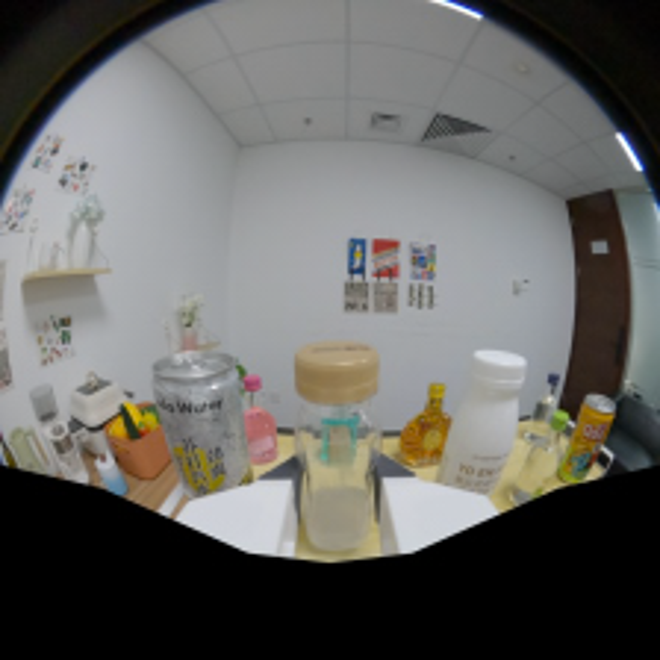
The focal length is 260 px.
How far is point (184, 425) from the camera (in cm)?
11.4
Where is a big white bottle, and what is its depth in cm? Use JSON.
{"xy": [481, 434], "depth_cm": 12.9}
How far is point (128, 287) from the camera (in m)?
0.848
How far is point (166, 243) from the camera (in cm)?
109.6
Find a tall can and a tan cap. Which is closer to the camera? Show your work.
Tall can: at (198, 396), depth: about 11.5 cm
Tan cap: at (325, 372), depth: about 8.7 cm
Comparison: 8.7 < 11.5
Closer to the camera: tan cap
